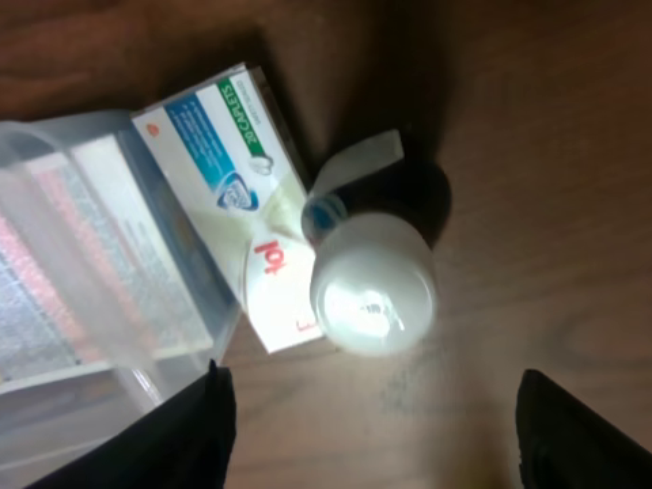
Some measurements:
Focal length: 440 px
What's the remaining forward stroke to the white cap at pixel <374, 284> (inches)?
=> 0.5 inches
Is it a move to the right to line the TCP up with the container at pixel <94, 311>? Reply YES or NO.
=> NO
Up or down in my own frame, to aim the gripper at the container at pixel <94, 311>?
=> down
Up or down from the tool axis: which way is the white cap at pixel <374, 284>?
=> up
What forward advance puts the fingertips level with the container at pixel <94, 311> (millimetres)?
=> 96 millimetres
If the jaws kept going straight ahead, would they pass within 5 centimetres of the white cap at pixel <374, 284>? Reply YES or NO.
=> YES
